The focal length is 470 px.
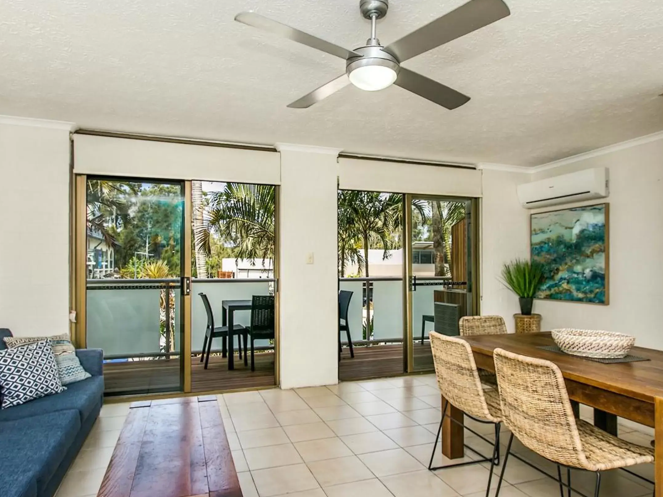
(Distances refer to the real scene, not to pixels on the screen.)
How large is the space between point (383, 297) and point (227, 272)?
216 cm

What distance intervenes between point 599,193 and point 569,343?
9.00 ft

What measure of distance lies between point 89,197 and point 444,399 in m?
3.58

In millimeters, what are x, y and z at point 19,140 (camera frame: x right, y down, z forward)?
(-2578, -897, 3966)

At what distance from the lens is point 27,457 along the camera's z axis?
2130 mm

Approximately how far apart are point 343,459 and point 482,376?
119 cm

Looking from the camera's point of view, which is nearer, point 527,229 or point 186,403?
point 186,403

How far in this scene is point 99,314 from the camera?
4482 millimetres

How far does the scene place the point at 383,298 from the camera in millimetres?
6351

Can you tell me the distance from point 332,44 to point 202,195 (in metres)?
3.08

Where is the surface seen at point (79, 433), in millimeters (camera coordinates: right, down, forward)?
(-1524, 1121, 2913)

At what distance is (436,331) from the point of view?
5.69 meters

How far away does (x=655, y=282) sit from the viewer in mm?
4219

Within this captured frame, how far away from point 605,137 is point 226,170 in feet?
11.9

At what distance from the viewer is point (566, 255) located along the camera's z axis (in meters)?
5.12

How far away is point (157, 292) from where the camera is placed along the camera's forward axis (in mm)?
4611

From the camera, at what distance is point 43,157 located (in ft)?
13.2

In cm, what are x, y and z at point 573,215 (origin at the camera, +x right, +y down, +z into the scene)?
(262, -36, 504)

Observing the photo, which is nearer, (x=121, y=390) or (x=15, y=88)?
(x=15, y=88)

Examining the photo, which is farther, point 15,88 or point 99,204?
point 99,204

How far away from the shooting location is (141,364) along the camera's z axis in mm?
4667

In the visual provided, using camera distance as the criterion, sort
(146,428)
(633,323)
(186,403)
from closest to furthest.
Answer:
(146,428) < (186,403) < (633,323)

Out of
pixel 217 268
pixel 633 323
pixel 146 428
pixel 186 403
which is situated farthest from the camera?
pixel 217 268
